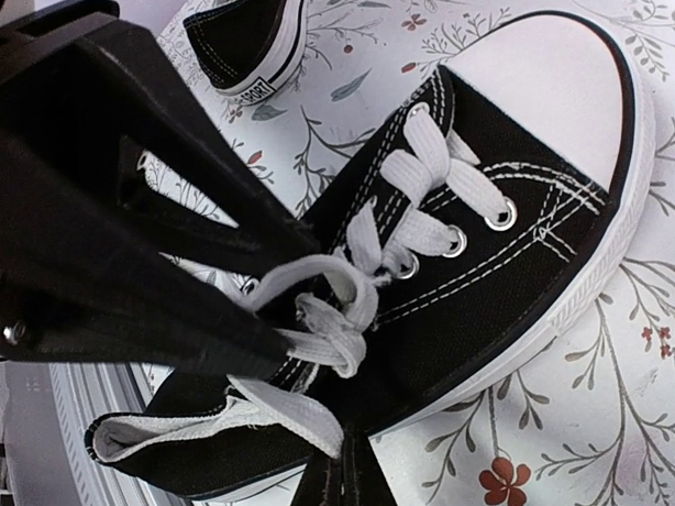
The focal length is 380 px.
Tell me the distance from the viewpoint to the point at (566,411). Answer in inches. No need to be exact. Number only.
4
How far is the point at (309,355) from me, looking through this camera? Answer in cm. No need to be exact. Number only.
9
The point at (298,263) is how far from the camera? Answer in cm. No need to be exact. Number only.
9
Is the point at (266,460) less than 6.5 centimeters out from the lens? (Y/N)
N.
